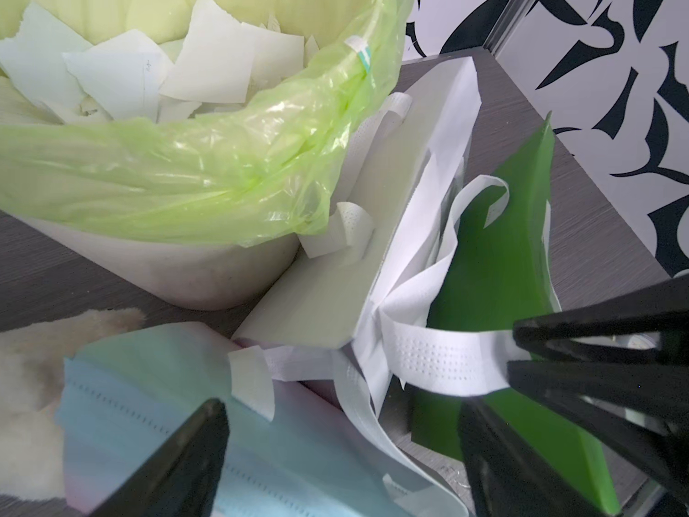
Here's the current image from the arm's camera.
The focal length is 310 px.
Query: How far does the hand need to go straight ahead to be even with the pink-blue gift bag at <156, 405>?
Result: Close to 18 mm.
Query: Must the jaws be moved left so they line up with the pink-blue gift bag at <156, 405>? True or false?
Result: true
